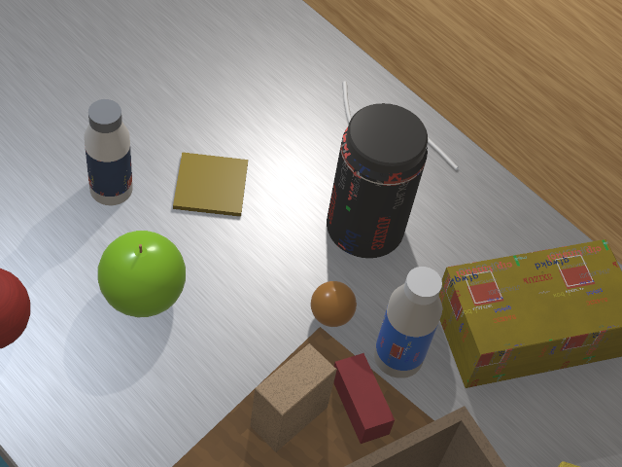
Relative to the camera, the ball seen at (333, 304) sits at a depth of 100 cm.
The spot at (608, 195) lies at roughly 125 cm from the camera.
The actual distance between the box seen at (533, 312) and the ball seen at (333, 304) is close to 18 cm.
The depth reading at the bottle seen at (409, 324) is 93 cm.
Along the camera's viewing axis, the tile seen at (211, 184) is 111 cm out.
